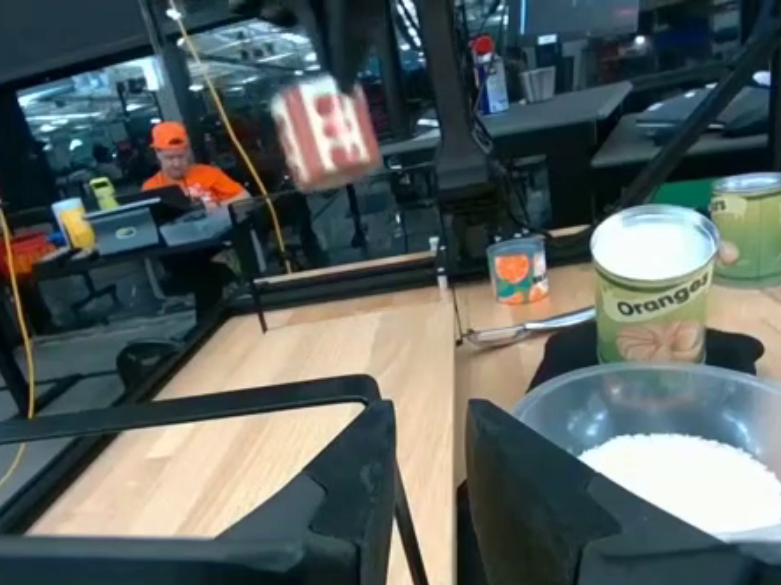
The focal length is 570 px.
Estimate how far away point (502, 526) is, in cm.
8.2
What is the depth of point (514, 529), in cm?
7.7
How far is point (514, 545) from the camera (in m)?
0.077
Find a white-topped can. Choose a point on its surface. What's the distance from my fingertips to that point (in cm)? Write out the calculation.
Where the fingertips would meet: pixel (427, 421), depth ≈ 11.0 cm
White-topped can: pixel (656, 239), depth ≈ 33.0 cm
Forward = object depth − fingertip depth = 33.0 − 11.0 = 22.0 cm
Right of the fingertips ≈ 15.5 cm
Down from the fingertips ≈ -6.7 cm
Total distance = √(forward² + right² + down²) = √(22.0² + 15.5² + (-6.7)²) = 27.7 cm
